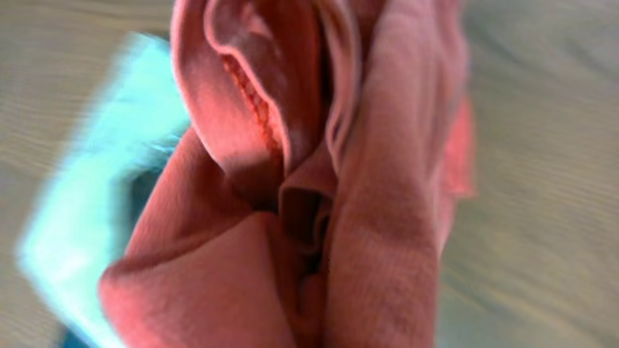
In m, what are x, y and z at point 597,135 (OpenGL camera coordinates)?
(0.245, 0.033, -0.267)

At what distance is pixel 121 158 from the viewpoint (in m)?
0.298

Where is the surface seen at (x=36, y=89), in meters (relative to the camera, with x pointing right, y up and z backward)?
(-0.332, 0.102, -0.374)

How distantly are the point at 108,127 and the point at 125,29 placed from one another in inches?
5.22

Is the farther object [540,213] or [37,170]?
[37,170]

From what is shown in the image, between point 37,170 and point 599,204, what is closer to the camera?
point 599,204

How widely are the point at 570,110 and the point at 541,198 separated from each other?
82 mm

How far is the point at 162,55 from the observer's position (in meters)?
0.306

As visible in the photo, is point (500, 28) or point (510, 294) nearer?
point (510, 294)

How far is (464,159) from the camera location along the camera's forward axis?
0.927 feet

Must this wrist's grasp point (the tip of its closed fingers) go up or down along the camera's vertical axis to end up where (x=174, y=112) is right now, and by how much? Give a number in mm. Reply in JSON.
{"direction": "up", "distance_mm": 91}

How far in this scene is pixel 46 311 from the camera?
0.343 metres

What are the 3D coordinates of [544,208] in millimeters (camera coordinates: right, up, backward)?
(201, -29, -269)

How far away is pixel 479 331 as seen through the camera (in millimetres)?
269

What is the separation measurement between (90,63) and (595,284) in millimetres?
550

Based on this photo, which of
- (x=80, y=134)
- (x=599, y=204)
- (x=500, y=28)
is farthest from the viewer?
(x=80, y=134)

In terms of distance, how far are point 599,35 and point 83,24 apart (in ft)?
1.761

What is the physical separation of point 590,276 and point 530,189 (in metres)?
0.083

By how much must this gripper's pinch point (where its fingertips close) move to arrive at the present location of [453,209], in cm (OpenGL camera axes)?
(12.8, 0.2, -18.6)

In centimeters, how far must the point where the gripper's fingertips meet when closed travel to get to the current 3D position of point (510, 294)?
25.2

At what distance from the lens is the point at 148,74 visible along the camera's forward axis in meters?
0.304

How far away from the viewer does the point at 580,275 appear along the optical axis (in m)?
0.260

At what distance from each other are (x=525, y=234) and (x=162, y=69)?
1.197 feet

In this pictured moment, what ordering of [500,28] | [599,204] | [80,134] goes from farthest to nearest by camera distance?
1. [80,134]
2. [500,28]
3. [599,204]

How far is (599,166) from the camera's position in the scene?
265 mm

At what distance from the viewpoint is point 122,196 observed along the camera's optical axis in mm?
296

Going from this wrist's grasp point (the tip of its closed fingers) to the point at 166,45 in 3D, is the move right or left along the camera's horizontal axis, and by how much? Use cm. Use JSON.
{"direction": "left", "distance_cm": 14.5}
